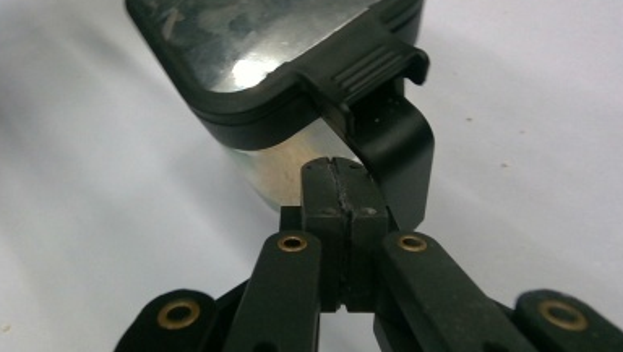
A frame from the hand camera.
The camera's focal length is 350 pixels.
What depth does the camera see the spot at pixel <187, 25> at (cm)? 10.2 centimeters
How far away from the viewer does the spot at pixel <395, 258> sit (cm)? 6.6 centimeters
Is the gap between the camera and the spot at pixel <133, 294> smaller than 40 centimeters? yes
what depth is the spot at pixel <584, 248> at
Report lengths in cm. 13.5 centimeters
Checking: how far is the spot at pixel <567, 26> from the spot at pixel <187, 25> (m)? 0.184 meters
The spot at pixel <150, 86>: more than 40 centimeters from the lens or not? no
